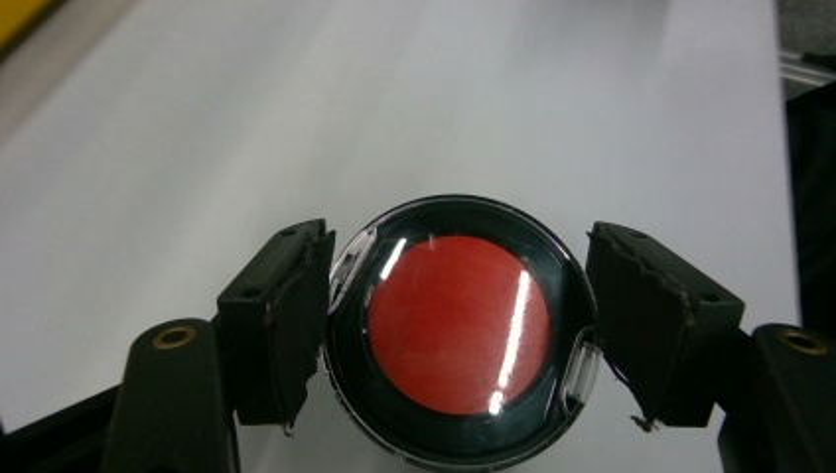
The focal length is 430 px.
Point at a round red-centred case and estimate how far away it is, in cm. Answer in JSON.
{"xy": [458, 334], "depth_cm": 8.1}
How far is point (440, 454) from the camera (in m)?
0.072
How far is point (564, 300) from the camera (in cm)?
8.4
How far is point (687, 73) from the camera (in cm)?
20.0
